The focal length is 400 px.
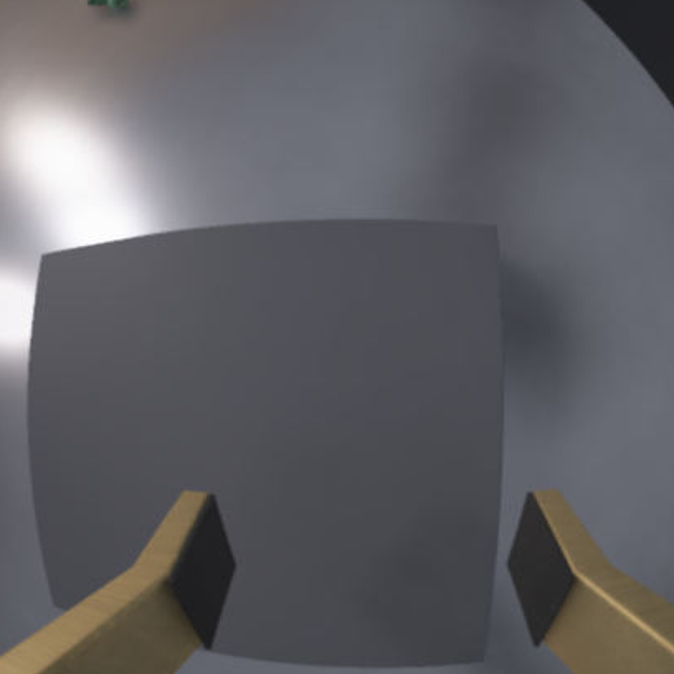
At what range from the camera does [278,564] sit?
0.360ft

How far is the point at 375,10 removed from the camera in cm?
16.9

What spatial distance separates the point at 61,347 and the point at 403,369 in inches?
4.98

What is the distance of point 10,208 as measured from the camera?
175 mm

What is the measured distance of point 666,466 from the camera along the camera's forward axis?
0.401ft

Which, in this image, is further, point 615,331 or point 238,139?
point 238,139

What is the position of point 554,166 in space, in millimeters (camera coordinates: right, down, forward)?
(93, -78, 146)

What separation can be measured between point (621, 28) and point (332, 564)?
183.8 cm

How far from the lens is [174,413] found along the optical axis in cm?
12.0

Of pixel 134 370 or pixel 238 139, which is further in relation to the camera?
pixel 238 139

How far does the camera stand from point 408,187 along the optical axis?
15.0cm

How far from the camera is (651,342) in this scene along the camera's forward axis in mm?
131

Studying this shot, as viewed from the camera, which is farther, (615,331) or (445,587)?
(615,331)

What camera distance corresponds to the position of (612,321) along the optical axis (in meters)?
0.134

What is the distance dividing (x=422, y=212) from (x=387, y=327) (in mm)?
58

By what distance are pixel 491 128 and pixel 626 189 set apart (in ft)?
0.229

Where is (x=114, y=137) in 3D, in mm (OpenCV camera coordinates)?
(-118, -106, 171)
